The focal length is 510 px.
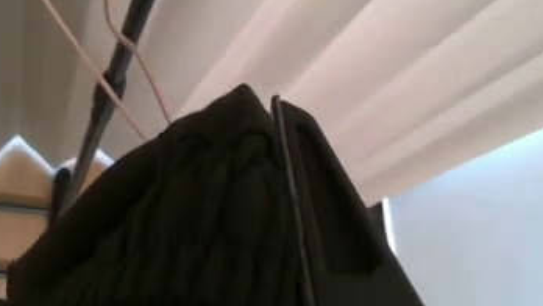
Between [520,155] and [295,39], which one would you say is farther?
[520,155]

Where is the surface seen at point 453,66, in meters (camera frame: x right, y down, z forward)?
(0.313, -0.151, 0.905)

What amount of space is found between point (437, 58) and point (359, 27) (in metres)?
0.19

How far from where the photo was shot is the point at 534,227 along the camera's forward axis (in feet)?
3.84

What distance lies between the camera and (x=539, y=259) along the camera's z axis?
1.15 metres

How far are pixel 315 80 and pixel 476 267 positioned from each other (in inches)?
27.48

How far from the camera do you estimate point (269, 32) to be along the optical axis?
30.96 inches

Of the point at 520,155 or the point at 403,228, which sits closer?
the point at 520,155

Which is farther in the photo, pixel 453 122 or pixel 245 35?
pixel 453 122

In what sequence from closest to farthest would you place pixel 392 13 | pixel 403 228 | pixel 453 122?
pixel 392 13 < pixel 453 122 < pixel 403 228

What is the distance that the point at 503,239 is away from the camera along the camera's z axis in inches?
48.71

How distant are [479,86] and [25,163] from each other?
1.05 metres

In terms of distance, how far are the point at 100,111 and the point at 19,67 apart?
506 mm

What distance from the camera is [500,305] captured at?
1.22 meters

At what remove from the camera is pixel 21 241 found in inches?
45.40

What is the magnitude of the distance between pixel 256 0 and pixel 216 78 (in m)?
0.23

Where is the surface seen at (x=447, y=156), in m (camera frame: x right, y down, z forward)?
(0.428, 0.009, 1.285)

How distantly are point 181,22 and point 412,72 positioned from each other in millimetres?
417

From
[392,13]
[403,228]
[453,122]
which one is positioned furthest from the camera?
[403,228]

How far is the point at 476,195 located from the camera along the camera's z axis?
1.32 meters

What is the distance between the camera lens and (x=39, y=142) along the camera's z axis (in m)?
1.17

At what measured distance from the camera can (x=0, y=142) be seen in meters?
1.15

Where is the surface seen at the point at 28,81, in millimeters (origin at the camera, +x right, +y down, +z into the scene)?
(-487, -142, 962)
